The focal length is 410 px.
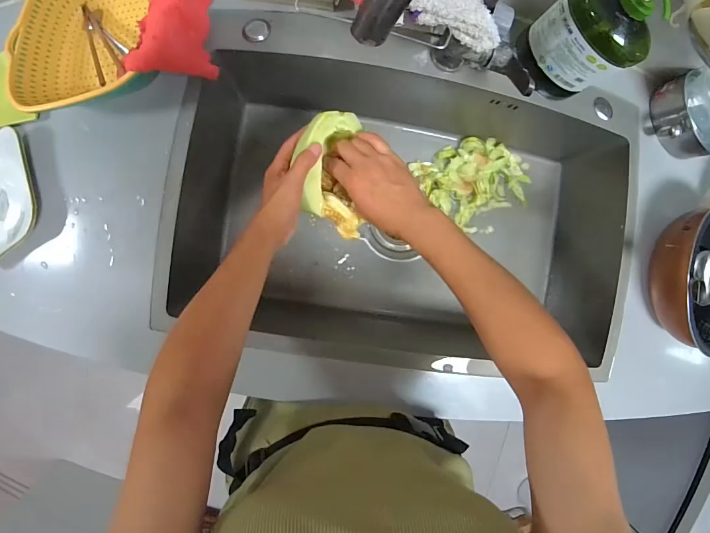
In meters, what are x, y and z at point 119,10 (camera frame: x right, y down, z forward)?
(-0.340, -0.376, 0.431)

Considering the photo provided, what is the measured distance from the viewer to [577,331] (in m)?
0.598

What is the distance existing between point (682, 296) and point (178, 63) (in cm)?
70.5

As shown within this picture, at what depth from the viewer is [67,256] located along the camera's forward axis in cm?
46.7

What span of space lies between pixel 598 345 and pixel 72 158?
0.822 metres

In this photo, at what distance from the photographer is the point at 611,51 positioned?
326 millimetres

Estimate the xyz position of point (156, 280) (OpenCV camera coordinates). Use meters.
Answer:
(-0.253, 0.017, 0.477)

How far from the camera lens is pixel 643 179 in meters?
0.512

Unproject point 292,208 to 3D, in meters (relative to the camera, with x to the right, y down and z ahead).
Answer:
(-0.068, -0.063, 0.437)

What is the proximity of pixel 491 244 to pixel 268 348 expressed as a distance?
43.9 centimetres

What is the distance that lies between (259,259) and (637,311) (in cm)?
56.2

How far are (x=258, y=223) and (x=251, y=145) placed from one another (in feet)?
1.402

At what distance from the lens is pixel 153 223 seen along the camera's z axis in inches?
18.67

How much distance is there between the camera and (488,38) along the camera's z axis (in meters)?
0.330

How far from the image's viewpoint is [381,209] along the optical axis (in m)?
0.425

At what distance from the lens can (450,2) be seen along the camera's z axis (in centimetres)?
31.5

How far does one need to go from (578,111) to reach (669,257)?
0.252 metres

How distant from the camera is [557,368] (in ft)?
0.985
